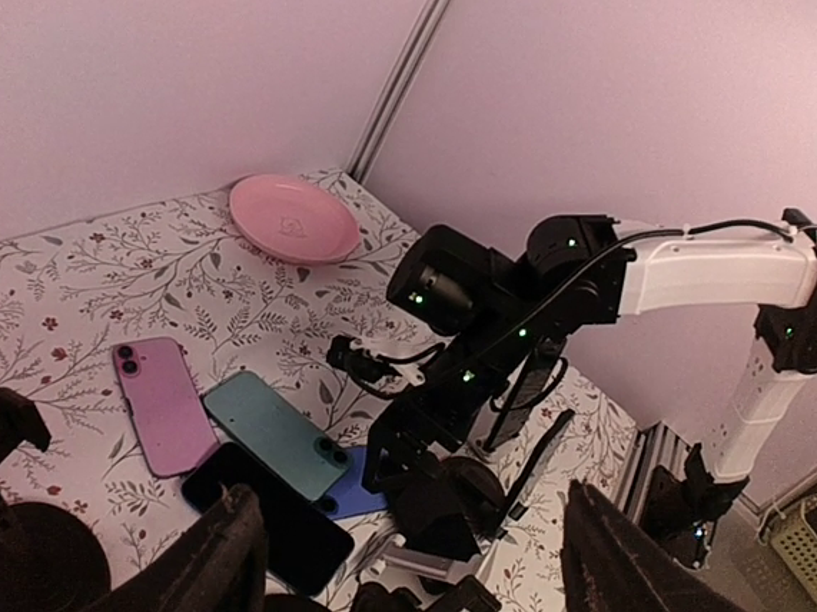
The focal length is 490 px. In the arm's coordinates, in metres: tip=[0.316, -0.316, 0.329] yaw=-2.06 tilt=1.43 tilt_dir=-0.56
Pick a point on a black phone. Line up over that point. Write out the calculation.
Black phone: at (306, 546)
Where the gripper would land: below the picture
Gap right in the picture ≈ 0.051 m
Gap up in the picture ≈ 0.112 m
Picture right, in the arm's axes = (cos(yaw), sin(yaw)) = (cos(-2.06), sin(-2.06)) = (-0.470, -0.883)
Picture up, in the arm's axes = (-sin(yaw), cos(yaw)) = (0.883, -0.470)
Move = gap right × picture right + gap up × picture up = 0.051 × (-0.470, -0.883) + 0.112 × (0.883, -0.470) = (0.075, -0.098) m
Target = tip + move = (0.316, -0.316) + (0.075, -0.098) = (0.391, -0.414) m
Distance to move = √(0.075² + (-0.098)²) = 0.123 m
Lined up before moving (within 0.02 m)? 0.123 ≥ 0.02, so no
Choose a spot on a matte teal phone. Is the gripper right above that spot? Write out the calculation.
Matte teal phone: at (255, 415)
Where the gripper would land: below the picture
Gap right in the picture ≈ -0.018 m
Gap up in the picture ≈ 0.229 m
Picture right, in the arm's axes = (cos(yaw), sin(yaw)) = (cos(-2.06), sin(-2.06)) = (-0.470, -0.883)
Picture up, in the arm's axes = (-sin(yaw), cos(yaw)) = (0.883, -0.470)
Move = gap right × picture right + gap up × picture up = -0.018 × (-0.470, -0.883) + 0.229 × (0.883, -0.470) = (0.211, -0.092) m
Target = tip + move = (0.316, -0.316) + (0.211, -0.092) = (0.527, -0.408) m
Distance to move = √(0.211² + (-0.092)²) = 0.230 m
Lined up (within 0.02 m)? 0.230 ≥ 0.02, so no
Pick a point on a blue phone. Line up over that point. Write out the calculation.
Blue phone: at (345, 501)
Where the gripper would land: below the picture
Gap right in the picture ≈ 0.082 m
Gap up in the picture ≈ 0.169 m
Picture right, in the arm's axes = (cos(yaw), sin(yaw)) = (cos(-2.06), sin(-2.06)) = (-0.470, -0.883)
Picture up, in the arm's axes = (-sin(yaw), cos(yaw)) = (0.883, -0.470)
Move = gap right × picture right + gap up × picture up = 0.082 × (-0.470, -0.883) + 0.169 × (0.883, -0.470) = (0.111, -0.152) m
Target = tip + move = (0.316, -0.316) + (0.111, -0.152) = (0.427, -0.468) m
Distance to move = √(0.111² + (-0.152)²) = 0.188 m
Lined up before moving (within 0.02 m)? 0.188 ≥ 0.02, so no
